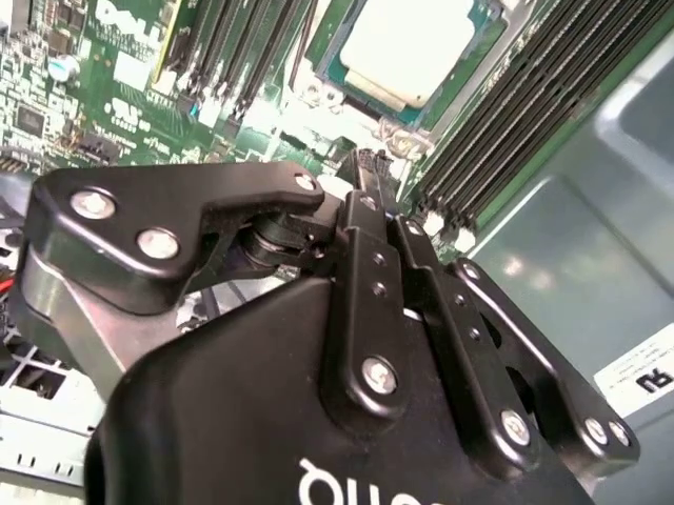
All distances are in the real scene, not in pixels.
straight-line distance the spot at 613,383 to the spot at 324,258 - 4.0 inches
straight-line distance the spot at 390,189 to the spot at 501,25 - 3.3 inches
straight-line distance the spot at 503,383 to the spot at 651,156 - 5.1 inches
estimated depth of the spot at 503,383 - 3.2 inches
